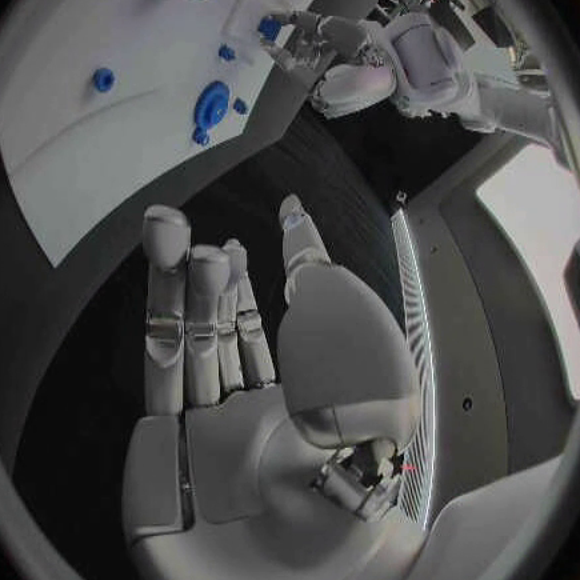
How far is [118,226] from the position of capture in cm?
17.5

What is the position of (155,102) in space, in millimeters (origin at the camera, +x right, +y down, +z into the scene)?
(-131, -149, 109)

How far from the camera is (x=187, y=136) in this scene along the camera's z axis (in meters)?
0.20

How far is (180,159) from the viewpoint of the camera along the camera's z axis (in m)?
0.22

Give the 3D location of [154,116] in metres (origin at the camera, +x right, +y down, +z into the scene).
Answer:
(-0.139, -0.145, 0.120)

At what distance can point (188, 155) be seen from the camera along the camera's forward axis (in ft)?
0.76

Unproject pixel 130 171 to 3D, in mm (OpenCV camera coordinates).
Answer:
(-178, -106, 136)

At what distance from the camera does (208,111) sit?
0.600 feet

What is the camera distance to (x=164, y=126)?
144mm

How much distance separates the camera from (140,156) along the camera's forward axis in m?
0.14

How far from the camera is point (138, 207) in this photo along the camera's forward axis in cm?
19.9

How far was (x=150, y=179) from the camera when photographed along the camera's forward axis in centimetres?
17.9
